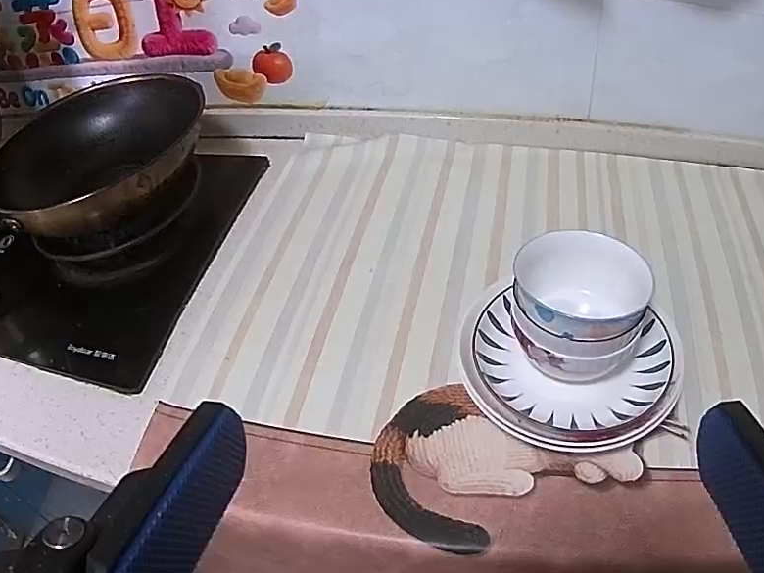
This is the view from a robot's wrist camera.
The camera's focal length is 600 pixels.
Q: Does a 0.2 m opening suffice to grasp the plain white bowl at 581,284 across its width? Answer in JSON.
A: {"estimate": true}
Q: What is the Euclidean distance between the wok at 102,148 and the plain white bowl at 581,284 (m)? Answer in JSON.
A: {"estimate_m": 0.64}
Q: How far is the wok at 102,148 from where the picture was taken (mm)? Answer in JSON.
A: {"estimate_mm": 697}
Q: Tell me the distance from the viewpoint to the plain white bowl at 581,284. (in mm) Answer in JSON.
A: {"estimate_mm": 521}
